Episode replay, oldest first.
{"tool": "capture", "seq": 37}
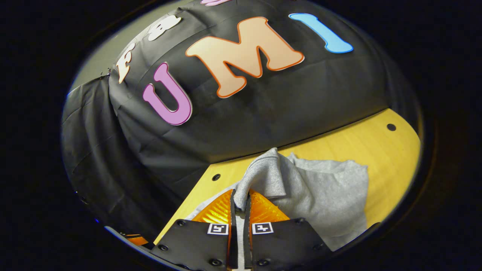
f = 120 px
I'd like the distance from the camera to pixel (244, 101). From where the picture was taken, pixel (244, 101) is about 42.6 cm away.
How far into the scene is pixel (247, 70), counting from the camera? Along the camera's viewing axis, pixel (247, 70) is 36.2 cm out.
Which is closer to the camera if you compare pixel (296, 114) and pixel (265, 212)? In this photo, of pixel (296, 114) and pixel (265, 212), the one closer to the camera is pixel (265, 212).
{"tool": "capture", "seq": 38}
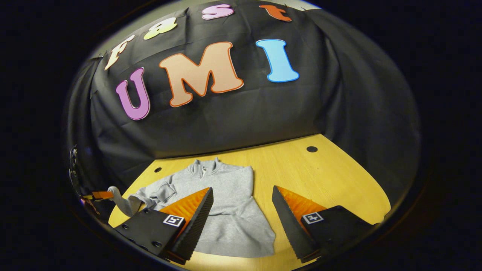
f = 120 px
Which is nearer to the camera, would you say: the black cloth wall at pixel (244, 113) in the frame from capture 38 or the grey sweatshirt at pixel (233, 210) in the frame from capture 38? Of the grey sweatshirt at pixel (233, 210) in the frame from capture 38 and the black cloth wall at pixel (244, 113) in the frame from capture 38, the one nearer the lens is the grey sweatshirt.
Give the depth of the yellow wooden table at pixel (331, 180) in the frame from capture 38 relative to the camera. The distance from the camera to the yellow wooden table at pixel (331, 180) in the frame from capture 38 comes out to 29.6 cm.
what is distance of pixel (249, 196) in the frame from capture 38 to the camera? Measured from the camera, pixel (249, 196) in the frame from capture 38 is 29.8 cm away.
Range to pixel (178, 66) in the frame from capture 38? From the lens, pixel (178, 66) in the frame from capture 38 is about 42.0 cm away.
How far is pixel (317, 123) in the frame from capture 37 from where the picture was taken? Pixel (317, 123) in the frame from capture 37 is at a depth of 39.2 cm.
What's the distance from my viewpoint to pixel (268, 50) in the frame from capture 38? The camera is separated from pixel (268, 50) in the frame from capture 38 by 45.5 cm.
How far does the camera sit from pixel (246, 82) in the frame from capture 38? Measured from the camera, pixel (246, 82) in the frame from capture 38 is 51.3 cm away.
